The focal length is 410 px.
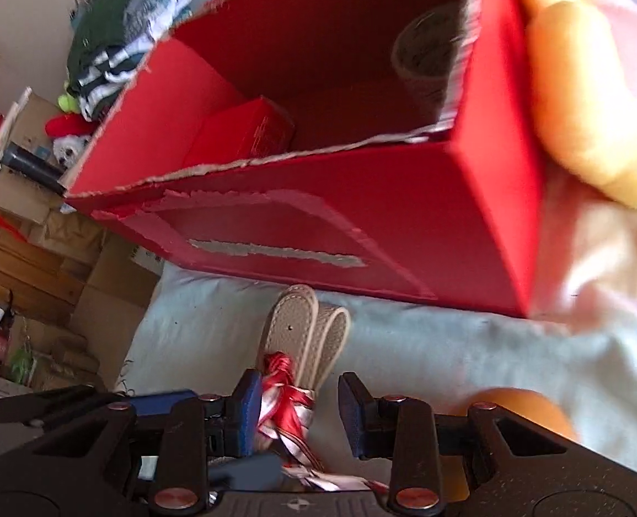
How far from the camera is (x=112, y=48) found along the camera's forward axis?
592 millimetres

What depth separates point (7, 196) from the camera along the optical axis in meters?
0.926

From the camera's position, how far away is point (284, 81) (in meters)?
0.352

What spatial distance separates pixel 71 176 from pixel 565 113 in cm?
91.3

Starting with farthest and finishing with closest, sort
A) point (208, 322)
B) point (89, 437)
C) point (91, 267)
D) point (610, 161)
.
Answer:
point (91, 267) → point (208, 322) → point (610, 161) → point (89, 437)

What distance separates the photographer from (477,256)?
133 mm

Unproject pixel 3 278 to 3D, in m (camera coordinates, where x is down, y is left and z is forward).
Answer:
(0.093, 1.843, 1.893)

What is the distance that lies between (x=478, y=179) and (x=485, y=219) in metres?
0.015

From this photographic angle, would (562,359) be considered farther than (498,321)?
No

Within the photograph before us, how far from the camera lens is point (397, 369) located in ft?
0.670

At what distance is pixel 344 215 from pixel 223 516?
0.105 meters

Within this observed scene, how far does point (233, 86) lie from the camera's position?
0.381 metres

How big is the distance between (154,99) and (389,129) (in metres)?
0.198

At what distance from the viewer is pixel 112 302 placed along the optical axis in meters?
1.963

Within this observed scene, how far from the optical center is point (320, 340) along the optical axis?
214 mm

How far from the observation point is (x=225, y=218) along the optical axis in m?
0.181

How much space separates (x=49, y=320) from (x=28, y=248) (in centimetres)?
46.2

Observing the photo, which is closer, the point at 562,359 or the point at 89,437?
the point at 89,437

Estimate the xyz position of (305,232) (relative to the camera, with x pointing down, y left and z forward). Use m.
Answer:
(-0.011, 0.005, 0.166)

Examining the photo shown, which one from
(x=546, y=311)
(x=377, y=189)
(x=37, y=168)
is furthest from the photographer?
(x=37, y=168)

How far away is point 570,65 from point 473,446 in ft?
0.406

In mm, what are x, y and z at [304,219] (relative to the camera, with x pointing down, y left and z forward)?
(-15, 5, 154)

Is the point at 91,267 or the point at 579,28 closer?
the point at 579,28
